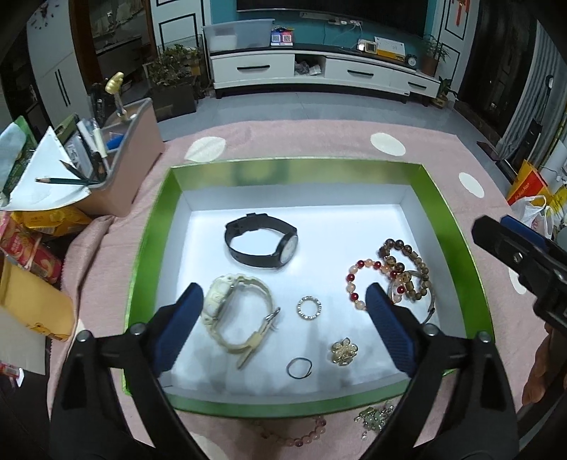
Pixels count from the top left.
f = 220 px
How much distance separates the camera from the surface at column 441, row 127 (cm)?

140.5 cm

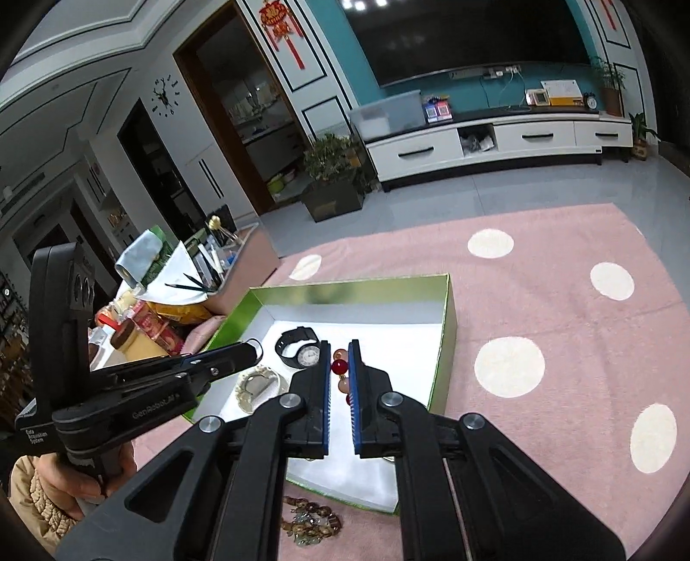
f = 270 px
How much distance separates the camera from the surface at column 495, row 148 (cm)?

132.6 cm

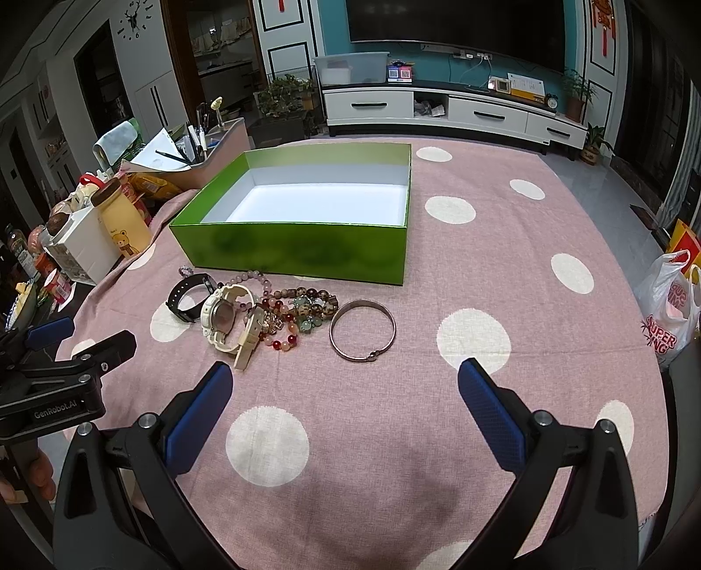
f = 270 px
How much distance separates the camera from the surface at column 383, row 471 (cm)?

16.2 cm

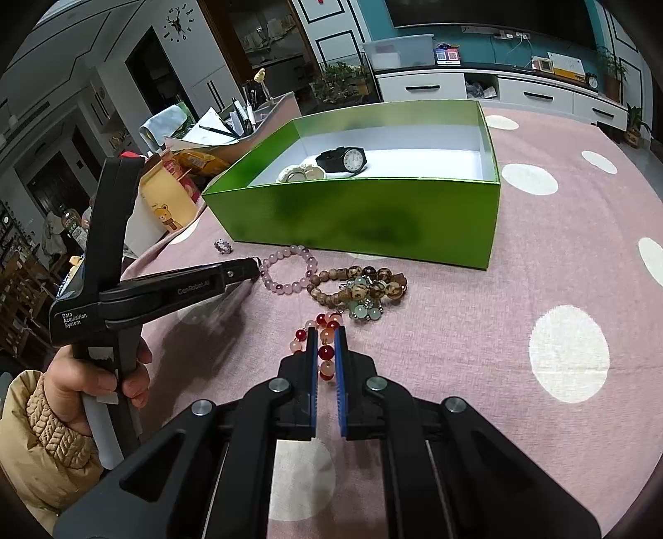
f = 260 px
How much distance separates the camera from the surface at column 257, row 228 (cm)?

25.1 cm

